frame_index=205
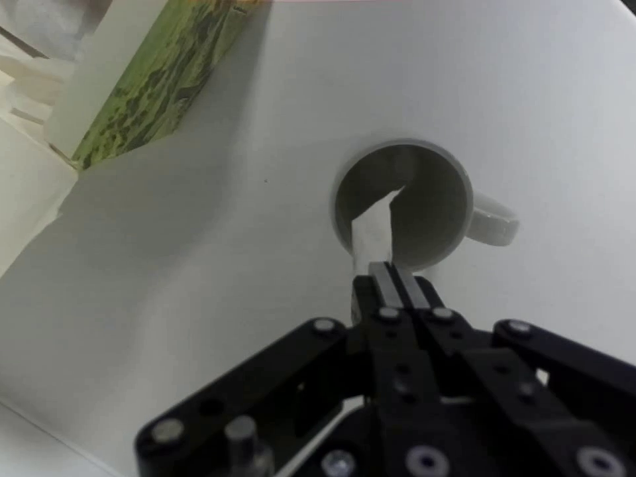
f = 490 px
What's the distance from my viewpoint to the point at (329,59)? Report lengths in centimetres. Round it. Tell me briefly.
The point at (329,59) sits about 32cm away.
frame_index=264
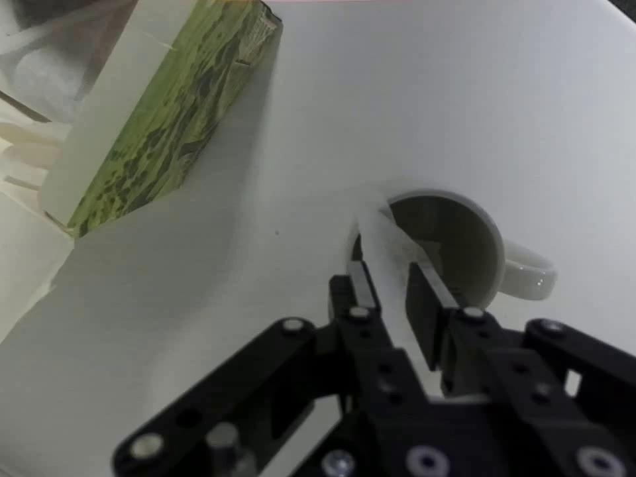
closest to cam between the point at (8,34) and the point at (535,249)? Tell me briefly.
the point at (8,34)
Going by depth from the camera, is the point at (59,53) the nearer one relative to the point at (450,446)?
No
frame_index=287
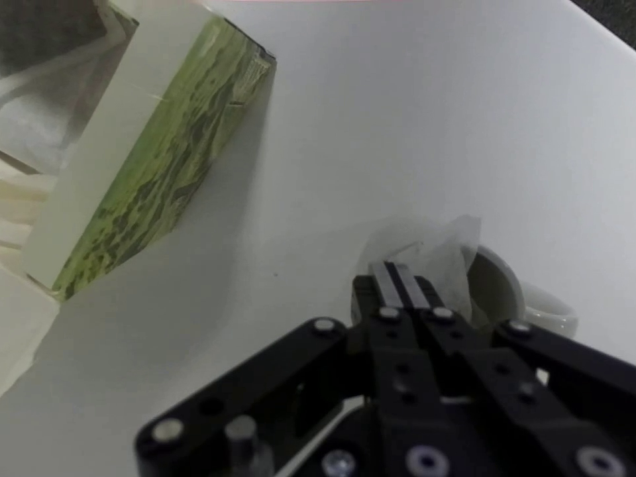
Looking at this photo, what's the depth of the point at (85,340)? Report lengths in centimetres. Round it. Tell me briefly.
Roughly 35cm from the viewpoint.
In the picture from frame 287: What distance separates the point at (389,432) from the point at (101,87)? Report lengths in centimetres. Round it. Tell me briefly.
About 22cm apart.
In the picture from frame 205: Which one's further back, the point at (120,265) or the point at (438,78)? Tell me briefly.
The farther one is the point at (120,265).
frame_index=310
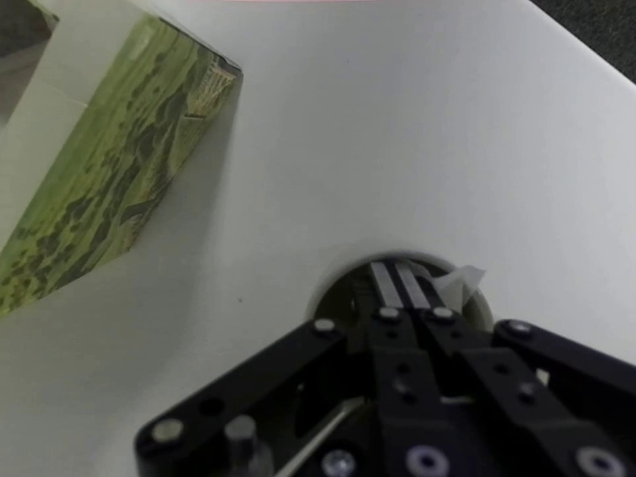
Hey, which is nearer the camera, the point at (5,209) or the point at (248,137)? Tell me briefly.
Looks like the point at (5,209).
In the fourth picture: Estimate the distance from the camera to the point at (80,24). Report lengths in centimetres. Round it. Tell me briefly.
The point at (80,24) sits about 14cm away.
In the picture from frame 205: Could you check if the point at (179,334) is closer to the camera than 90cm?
Yes
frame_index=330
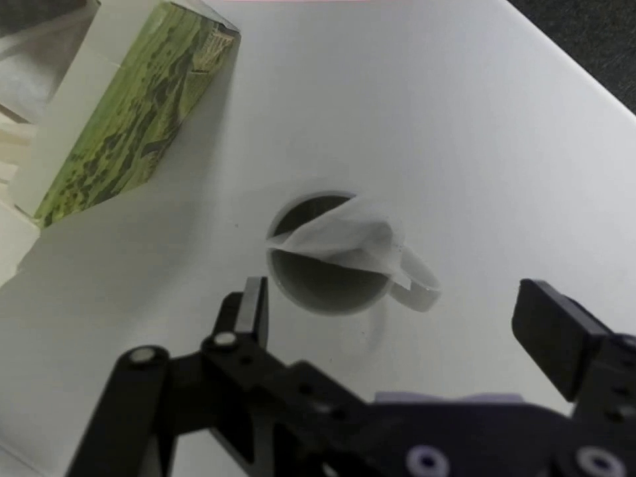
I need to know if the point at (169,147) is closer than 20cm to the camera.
No
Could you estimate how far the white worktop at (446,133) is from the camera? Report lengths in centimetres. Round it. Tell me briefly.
33cm, roughly.
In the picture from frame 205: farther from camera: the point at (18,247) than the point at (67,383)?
No
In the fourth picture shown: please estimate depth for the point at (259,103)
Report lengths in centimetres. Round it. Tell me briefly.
Maybe 27cm.
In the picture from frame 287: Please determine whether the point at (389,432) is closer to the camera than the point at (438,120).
Yes
